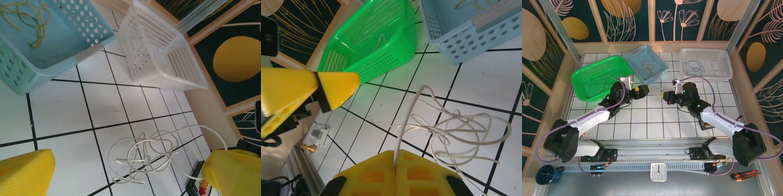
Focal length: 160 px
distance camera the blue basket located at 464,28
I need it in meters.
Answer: 0.217 meters
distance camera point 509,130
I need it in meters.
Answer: 0.206 meters
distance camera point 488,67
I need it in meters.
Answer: 0.258 meters
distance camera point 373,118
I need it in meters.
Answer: 0.400 meters
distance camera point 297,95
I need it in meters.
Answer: 0.112 meters
